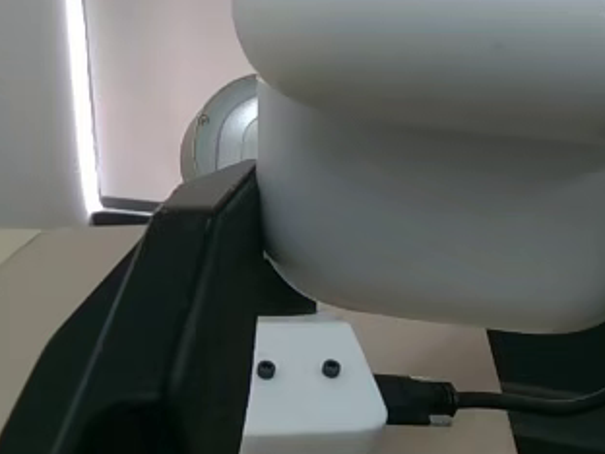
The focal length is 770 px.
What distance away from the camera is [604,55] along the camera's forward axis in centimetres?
6.9

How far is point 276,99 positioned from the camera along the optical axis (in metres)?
0.088

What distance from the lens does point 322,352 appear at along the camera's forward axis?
25.8cm

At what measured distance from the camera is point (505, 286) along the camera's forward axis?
9.1 centimetres

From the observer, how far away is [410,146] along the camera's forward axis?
3.33 inches

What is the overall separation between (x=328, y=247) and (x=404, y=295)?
11 millimetres

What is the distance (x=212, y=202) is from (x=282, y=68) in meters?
0.017

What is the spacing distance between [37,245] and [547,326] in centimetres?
64.4

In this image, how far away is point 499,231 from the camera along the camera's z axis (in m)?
0.087

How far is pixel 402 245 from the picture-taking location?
0.091 meters

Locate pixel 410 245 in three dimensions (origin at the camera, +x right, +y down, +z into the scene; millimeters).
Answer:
(13, 2, 91)

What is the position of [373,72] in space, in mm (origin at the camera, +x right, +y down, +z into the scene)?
(7, -15, 75)

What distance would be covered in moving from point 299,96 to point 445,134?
17mm

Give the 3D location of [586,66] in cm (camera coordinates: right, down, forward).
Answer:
(2.7, -1.5, 7.0)

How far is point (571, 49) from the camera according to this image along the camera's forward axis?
70 mm

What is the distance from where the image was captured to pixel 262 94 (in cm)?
9.1

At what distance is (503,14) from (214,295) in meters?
0.039
